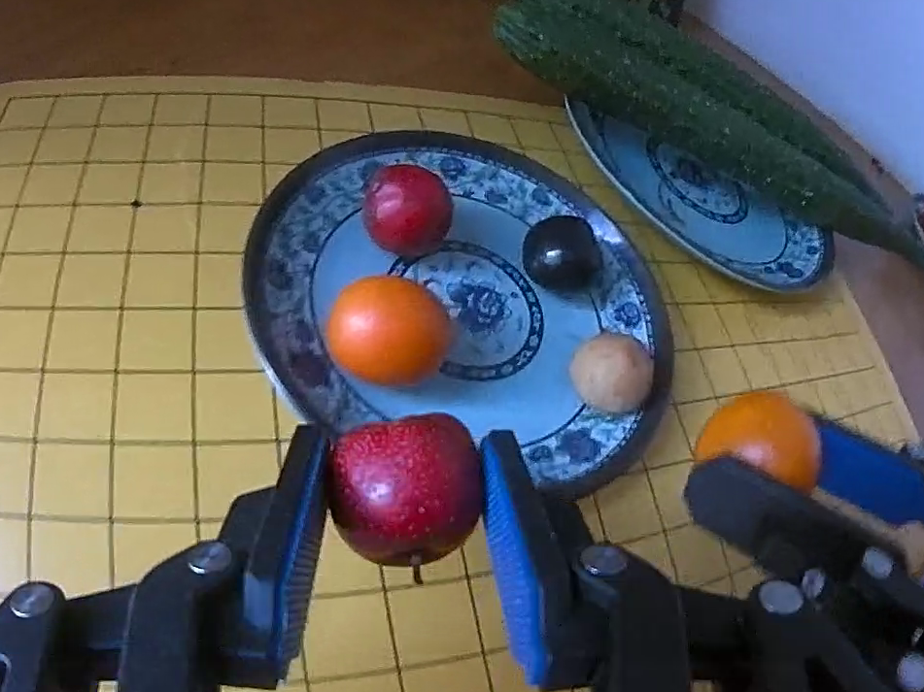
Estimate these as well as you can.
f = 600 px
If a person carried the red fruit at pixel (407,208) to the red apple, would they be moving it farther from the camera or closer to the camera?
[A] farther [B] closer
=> [B]
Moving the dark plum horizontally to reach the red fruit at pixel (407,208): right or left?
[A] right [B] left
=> [B]
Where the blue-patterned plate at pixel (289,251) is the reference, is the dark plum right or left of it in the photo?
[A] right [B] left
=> [A]
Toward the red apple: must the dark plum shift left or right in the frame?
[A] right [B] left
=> [B]
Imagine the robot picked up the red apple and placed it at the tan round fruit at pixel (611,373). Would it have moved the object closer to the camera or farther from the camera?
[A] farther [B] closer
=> [A]
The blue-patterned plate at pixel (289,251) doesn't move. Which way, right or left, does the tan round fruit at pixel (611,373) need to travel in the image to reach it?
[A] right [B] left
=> [B]
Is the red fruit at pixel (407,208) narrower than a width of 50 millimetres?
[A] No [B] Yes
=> [B]
